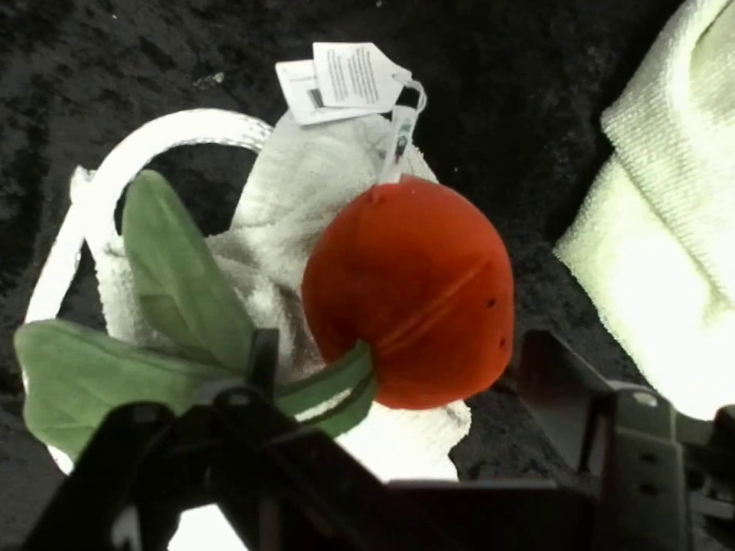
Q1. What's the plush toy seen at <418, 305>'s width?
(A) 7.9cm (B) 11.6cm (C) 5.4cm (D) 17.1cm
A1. (A)

